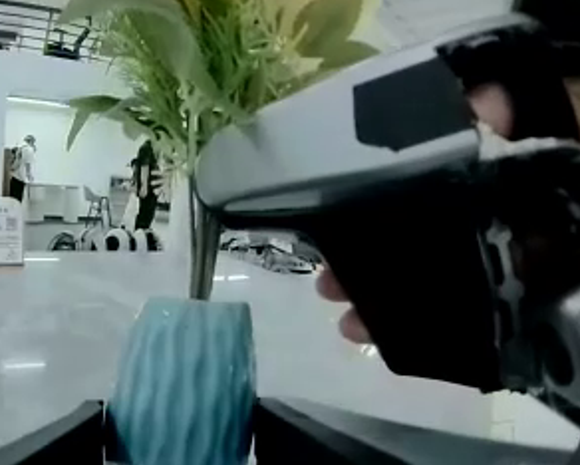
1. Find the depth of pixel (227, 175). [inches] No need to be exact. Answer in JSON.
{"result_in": 3}
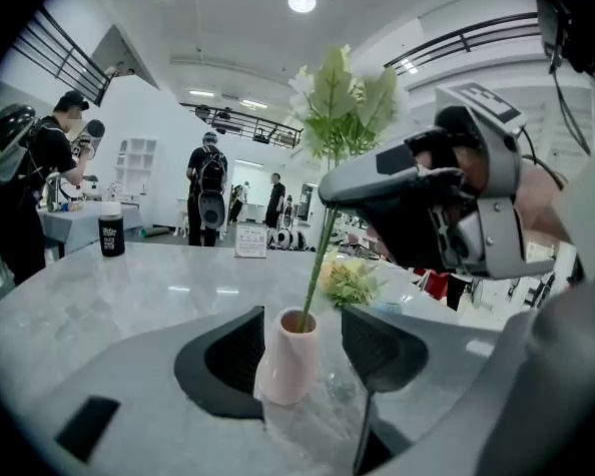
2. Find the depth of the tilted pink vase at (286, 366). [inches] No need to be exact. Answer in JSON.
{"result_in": 4}
